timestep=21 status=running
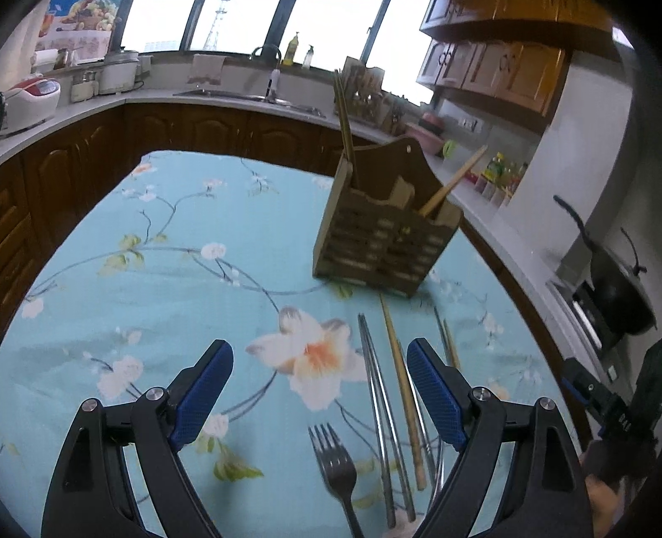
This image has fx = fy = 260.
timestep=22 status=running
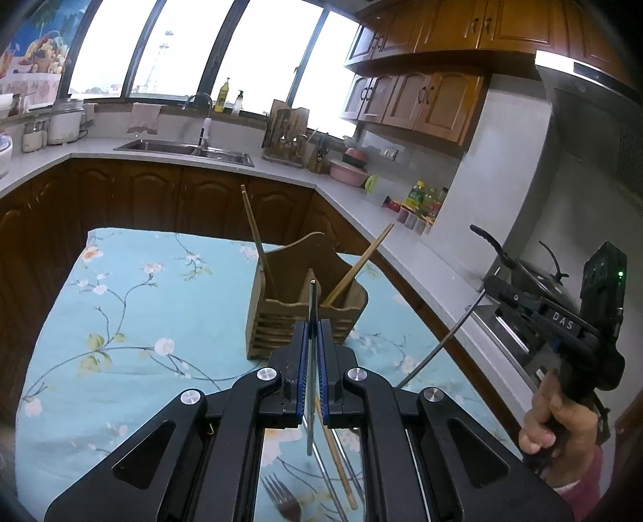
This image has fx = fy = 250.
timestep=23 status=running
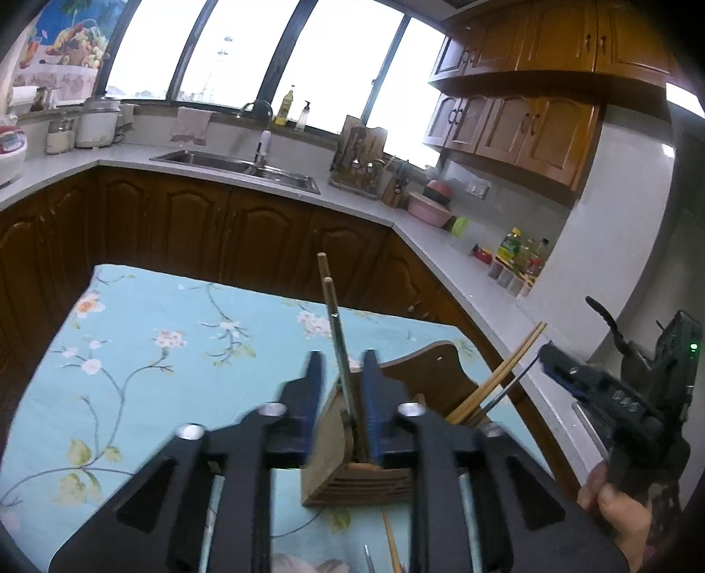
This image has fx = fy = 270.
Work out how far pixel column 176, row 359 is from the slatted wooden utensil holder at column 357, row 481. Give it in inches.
10

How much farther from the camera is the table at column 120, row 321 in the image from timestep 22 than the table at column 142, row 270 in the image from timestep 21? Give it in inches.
3

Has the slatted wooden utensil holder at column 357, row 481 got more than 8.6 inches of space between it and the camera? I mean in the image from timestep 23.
no

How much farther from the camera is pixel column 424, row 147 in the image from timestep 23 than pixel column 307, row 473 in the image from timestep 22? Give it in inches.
58

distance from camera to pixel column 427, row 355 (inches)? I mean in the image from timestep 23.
8

